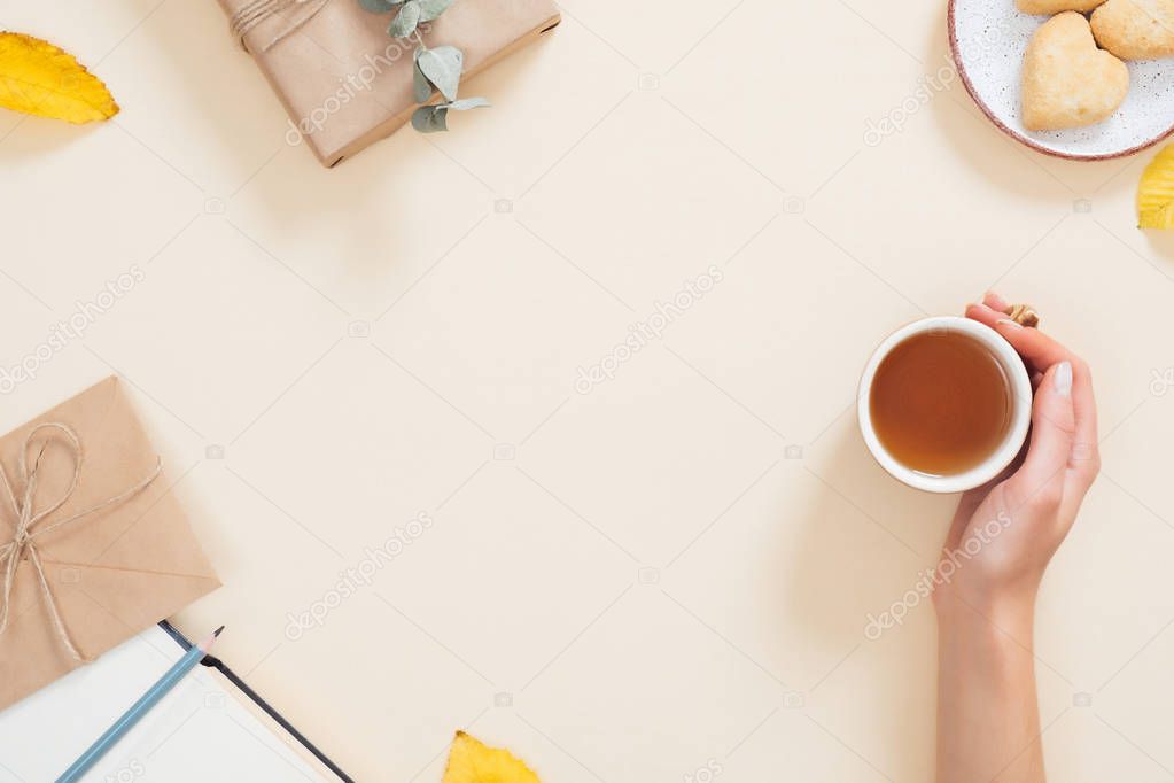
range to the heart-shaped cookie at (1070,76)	606 mm
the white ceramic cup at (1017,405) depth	597 mm
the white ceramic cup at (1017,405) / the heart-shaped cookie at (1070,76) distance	166 mm
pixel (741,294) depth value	659 mm
